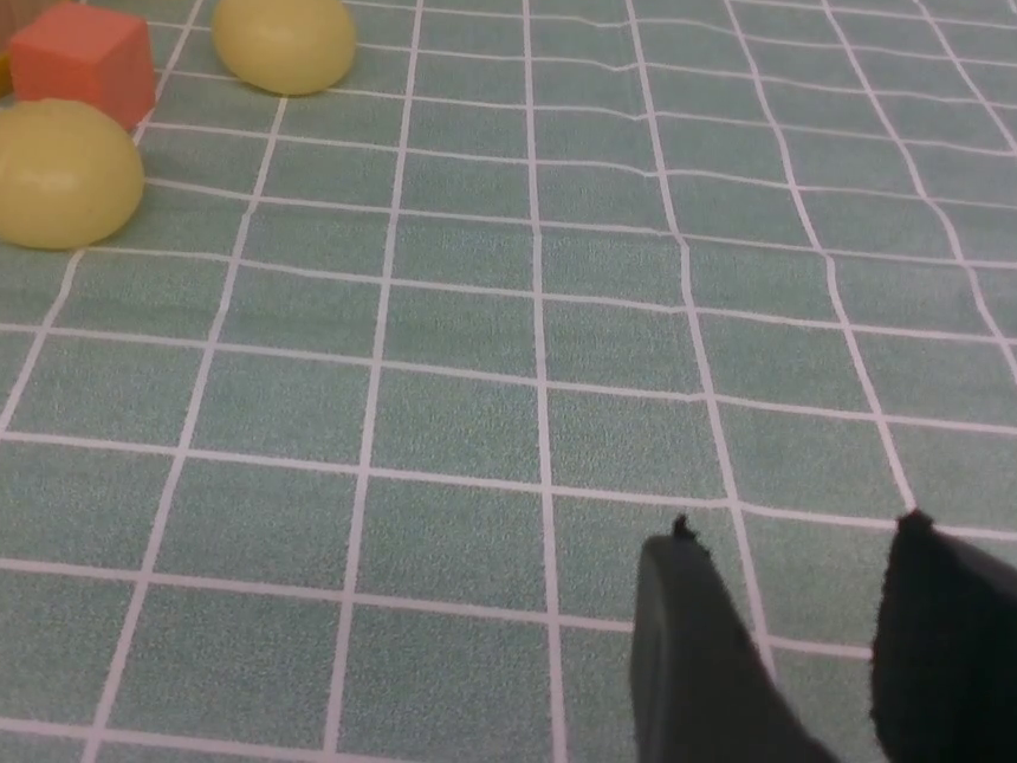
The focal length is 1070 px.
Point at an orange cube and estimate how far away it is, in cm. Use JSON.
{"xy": [81, 55], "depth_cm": 37.2}
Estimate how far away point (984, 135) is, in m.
0.416
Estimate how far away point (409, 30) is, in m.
0.457
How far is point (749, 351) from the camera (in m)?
0.312
